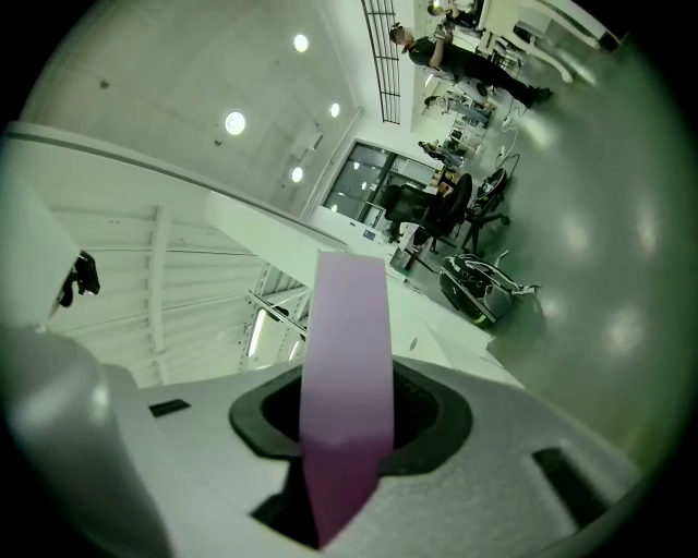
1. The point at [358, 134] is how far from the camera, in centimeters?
561.1
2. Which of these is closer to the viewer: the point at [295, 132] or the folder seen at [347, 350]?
folder seen at [347, 350]
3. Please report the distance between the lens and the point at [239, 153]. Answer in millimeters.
3477
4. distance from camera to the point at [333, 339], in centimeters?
7.3
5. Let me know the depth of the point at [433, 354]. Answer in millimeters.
428
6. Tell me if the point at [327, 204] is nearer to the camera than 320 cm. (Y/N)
N
